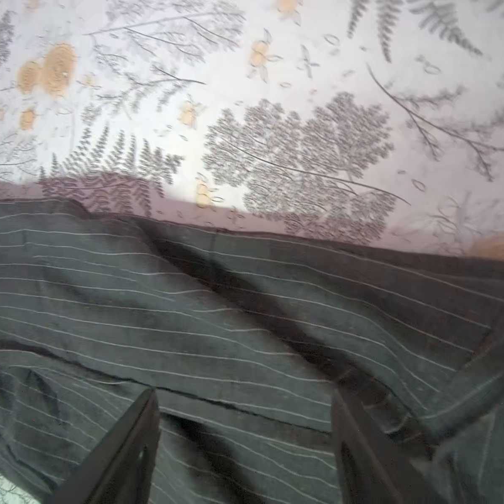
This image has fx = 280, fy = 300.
(1) Checking alignment with the dark charcoal pinstriped shirt at (49,307): does the arm go left or right?
Solution: left
(2) What's the remaining forward stroke to the dark charcoal pinstriped shirt at (49,307)? Report lengths in cm. Roughly is fine.
Solution: ~11 cm
